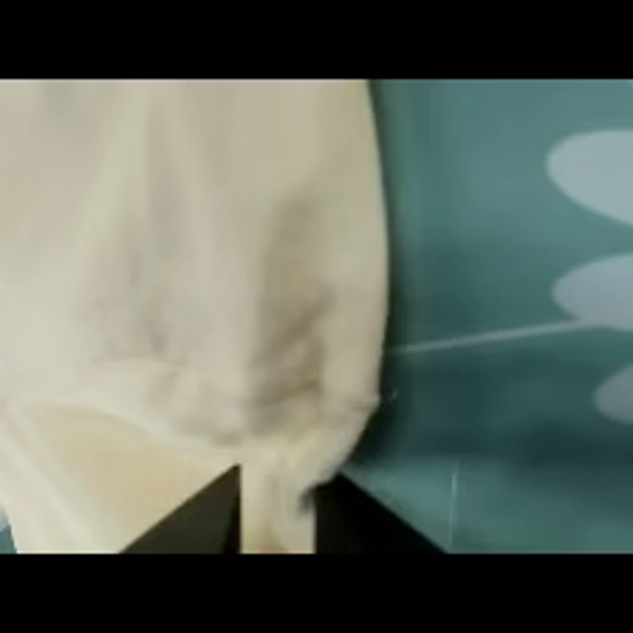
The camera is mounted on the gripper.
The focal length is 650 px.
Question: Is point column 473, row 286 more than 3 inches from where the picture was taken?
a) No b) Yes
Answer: b) Yes

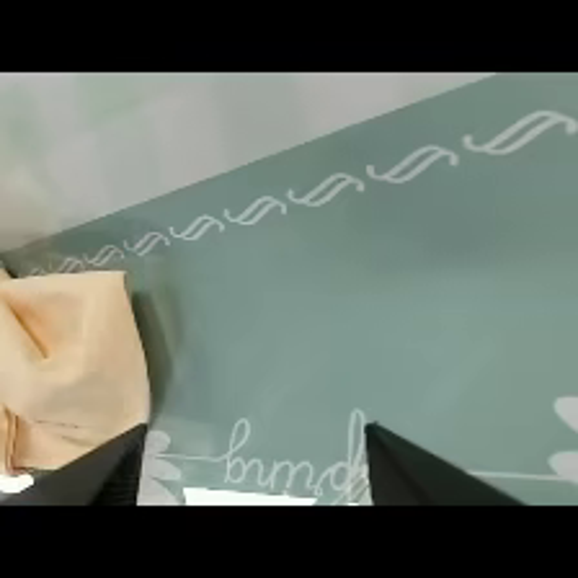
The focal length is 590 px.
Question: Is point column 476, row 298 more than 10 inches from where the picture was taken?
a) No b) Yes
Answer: a) No

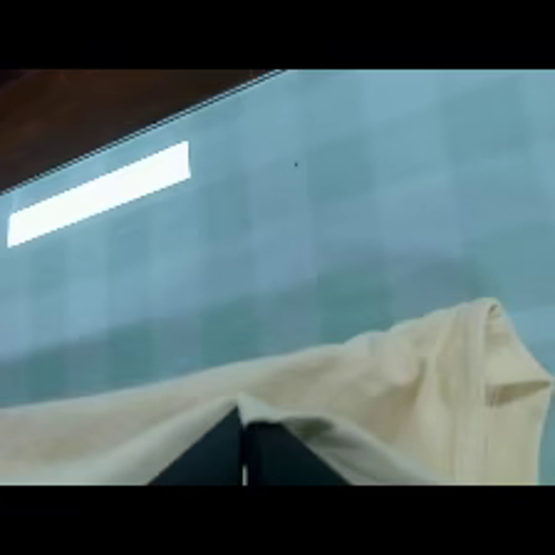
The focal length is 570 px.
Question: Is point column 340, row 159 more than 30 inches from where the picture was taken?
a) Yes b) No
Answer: b) No

